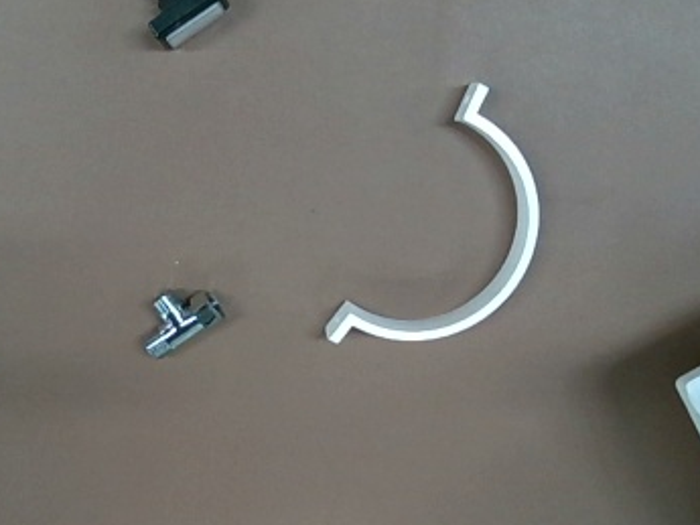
Q: Based on this photo, what's the distance between the spot at (x=303, y=489) and the spot at (x=106, y=479)?
Options: 8.6 inches | 5.8 inches | 12.8 inches
A: 5.8 inches
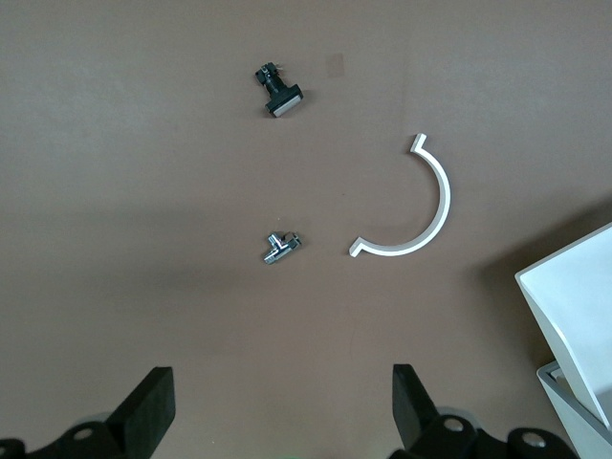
Q: Based on this photo, what's the distance between the spot at (x=110, y=112) and the spot at (x=308, y=145)?
Options: 11.1 inches | 5.1 inches | 53.0 inches | 24.2 inches
A: 11.1 inches
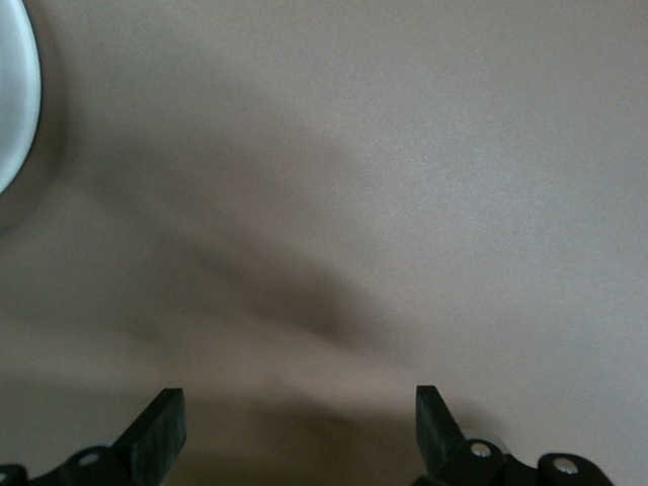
Q: Based on this photo, what's the distance between the spot at (x=326, y=410) and the spot at (x=591, y=344)?
Options: 12.1 inches | 5.8 inches
A: 5.8 inches
